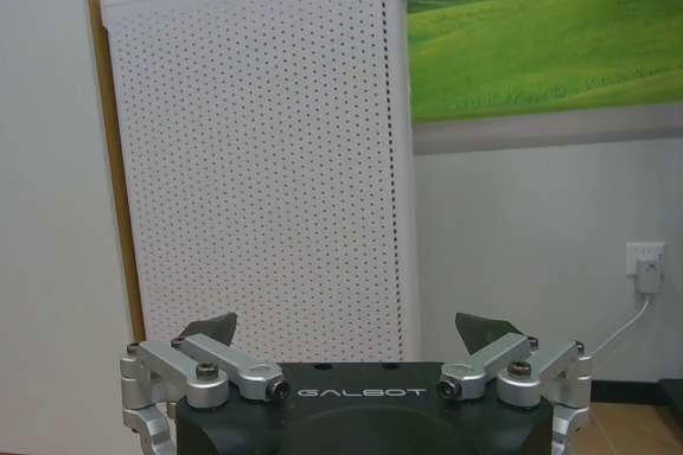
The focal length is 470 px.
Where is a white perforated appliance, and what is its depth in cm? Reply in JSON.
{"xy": [262, 66], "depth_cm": 81.4}
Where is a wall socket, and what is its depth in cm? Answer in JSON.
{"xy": [638, 250], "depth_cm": 116.2}
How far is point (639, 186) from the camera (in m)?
1.145
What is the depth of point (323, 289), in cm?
85.2
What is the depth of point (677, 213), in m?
1.135
